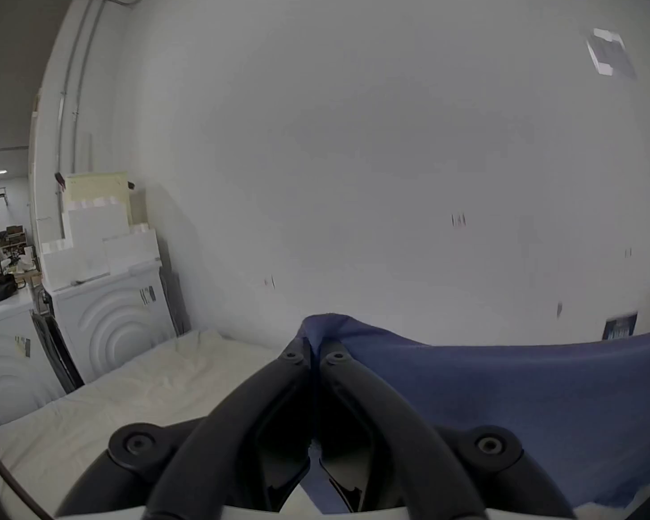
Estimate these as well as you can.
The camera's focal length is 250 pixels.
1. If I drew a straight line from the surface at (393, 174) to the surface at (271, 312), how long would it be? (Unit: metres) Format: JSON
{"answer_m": 0.664}
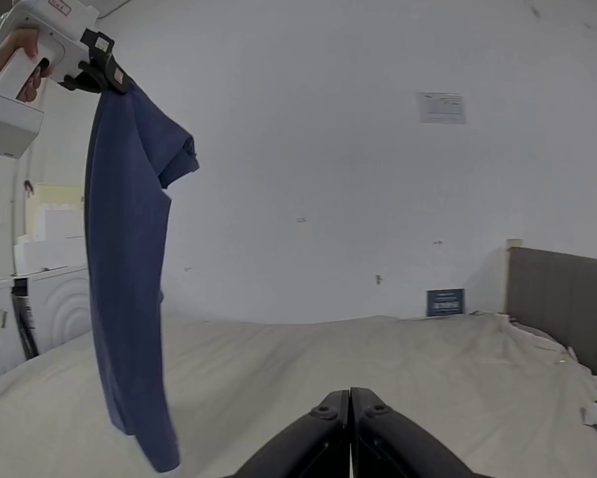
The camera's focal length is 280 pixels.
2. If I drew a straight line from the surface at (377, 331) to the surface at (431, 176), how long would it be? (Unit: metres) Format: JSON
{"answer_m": 0.705}
